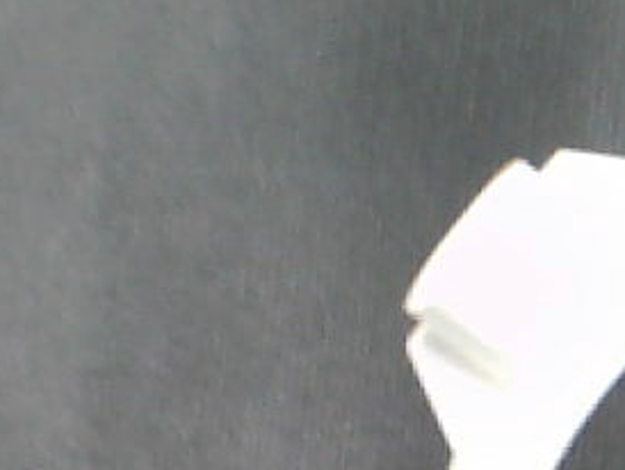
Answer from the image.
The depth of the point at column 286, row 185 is 27cm.
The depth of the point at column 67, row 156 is 28cm.
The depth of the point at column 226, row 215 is 28cm.
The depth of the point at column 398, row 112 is 27cm.
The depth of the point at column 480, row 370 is 10cm.
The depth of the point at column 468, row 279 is 11cm.
